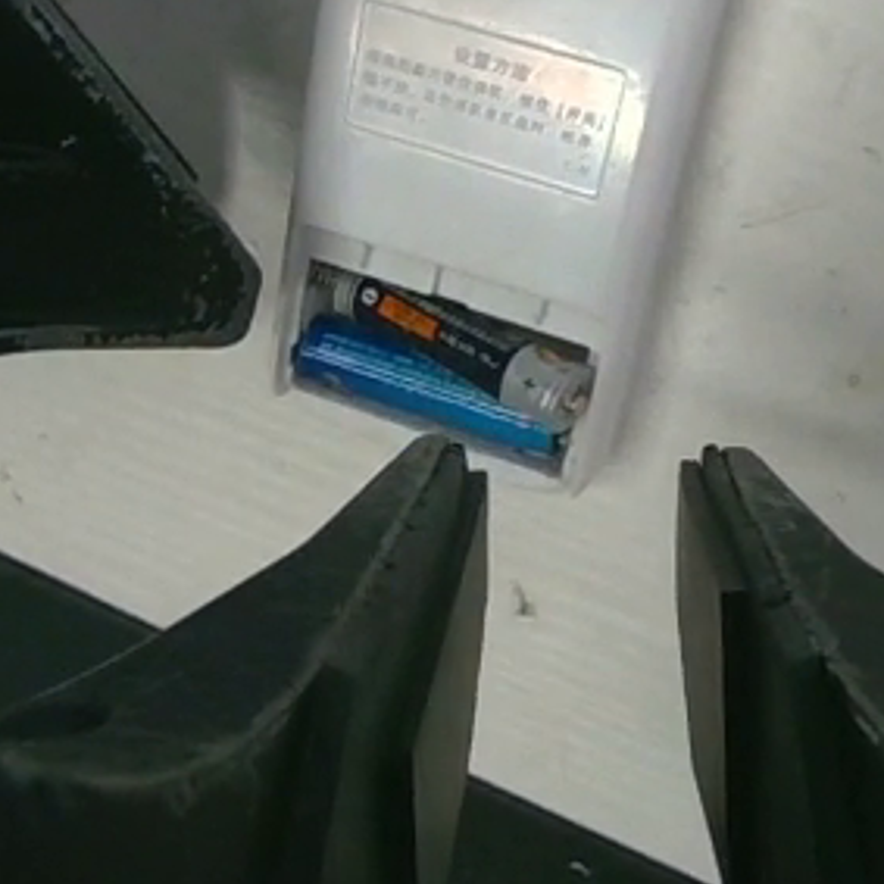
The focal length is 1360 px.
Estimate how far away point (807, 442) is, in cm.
20.6
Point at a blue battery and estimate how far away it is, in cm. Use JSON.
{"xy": [345, 360], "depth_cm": 20.7}
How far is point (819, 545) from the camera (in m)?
0.109
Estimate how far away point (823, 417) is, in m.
0.204
